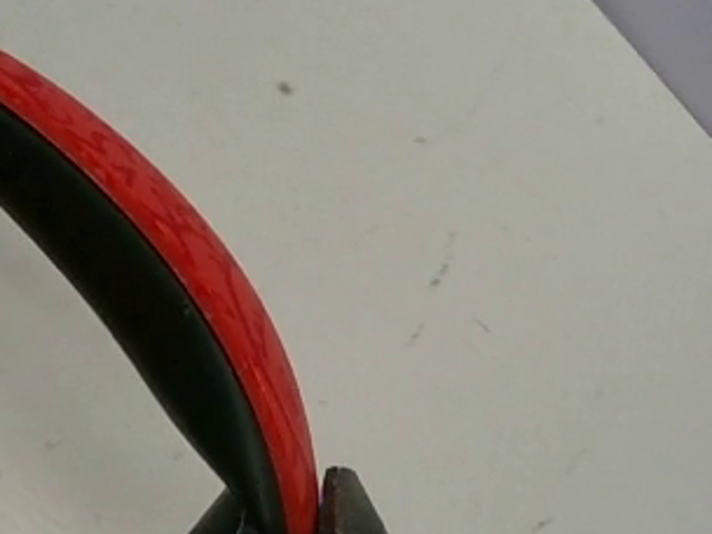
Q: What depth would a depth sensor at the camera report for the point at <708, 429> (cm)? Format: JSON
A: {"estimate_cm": 49.6}
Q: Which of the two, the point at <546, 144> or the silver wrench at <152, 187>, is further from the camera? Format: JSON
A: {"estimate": null}
